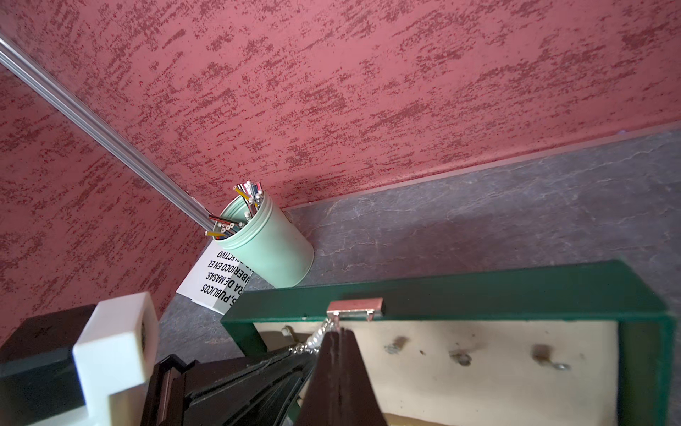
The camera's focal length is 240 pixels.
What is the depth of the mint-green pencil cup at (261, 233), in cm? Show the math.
Real size ~ 18.4 cm
Edges: (226, 207), (309, 270)
Apparent size = sqrt((309 - 226)**2 + (270 - 207)**2) = 104 px
Distance from the camera = focal length * real size / apparent size = 240 * 18.4 / 104 = 42.5 cm
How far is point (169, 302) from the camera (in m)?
0.668
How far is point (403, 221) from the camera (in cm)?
42.6
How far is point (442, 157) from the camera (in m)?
0.460
